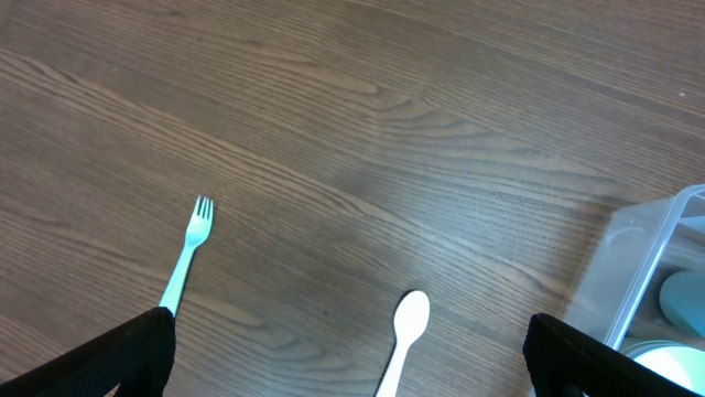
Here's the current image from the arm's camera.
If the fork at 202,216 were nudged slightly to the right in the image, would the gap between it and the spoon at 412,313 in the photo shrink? yes
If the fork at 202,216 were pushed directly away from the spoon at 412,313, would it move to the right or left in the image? left
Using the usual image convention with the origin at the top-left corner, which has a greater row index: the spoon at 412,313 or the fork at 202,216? the spoon
